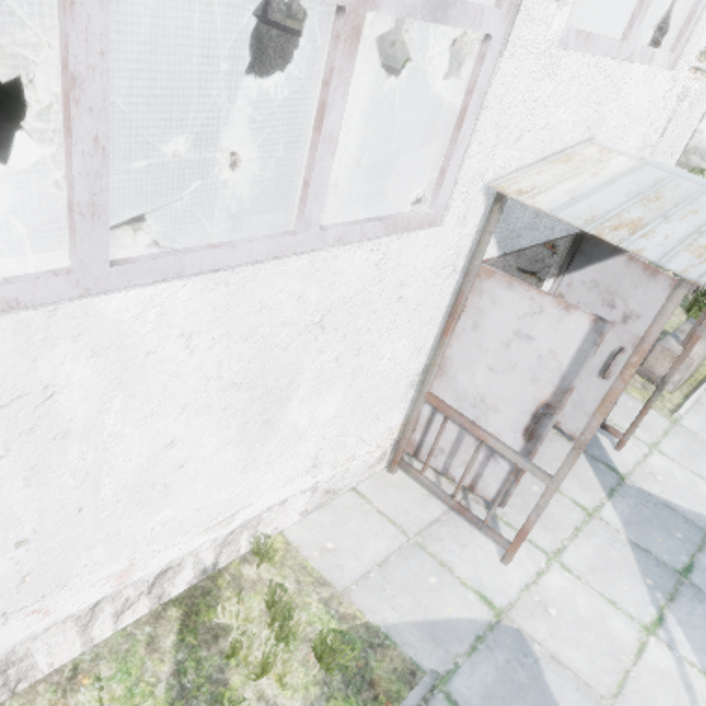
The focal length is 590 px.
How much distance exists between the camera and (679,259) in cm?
397

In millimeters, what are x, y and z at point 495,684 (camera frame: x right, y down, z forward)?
(1088, 2562, 4360)

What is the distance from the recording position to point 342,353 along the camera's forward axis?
4.31 meters

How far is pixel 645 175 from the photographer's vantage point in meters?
5.00

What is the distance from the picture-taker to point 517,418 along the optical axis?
5.53 metres

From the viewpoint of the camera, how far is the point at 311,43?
36.5ft

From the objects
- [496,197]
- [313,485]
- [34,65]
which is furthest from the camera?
[34,65]

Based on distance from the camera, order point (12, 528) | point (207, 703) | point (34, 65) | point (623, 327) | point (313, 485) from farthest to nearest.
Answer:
point (34, 65) > point (623, 327) > point (313, 485) > point (207, 703) > point (12, 528)

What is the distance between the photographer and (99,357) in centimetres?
269

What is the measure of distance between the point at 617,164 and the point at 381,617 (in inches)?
163

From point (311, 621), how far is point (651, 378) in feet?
16.3

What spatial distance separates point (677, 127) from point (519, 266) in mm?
2799

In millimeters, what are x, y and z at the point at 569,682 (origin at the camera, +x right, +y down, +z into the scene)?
(1717, 2638, 4542)

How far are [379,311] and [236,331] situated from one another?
137 cm

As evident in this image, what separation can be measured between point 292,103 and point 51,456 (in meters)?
10.4

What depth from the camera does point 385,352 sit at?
4803 millimetres

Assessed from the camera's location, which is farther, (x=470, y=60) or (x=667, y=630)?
(x=667, y=630)

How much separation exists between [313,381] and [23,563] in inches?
83.3

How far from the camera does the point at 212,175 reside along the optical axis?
39.8ft

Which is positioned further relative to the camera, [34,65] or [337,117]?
[34,65]

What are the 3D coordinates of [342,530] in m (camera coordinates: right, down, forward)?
(-0.10, 1.65, 5.29)

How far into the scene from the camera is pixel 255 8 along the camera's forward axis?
23577 millimetres

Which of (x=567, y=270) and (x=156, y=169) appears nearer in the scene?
(x=567, y=270)
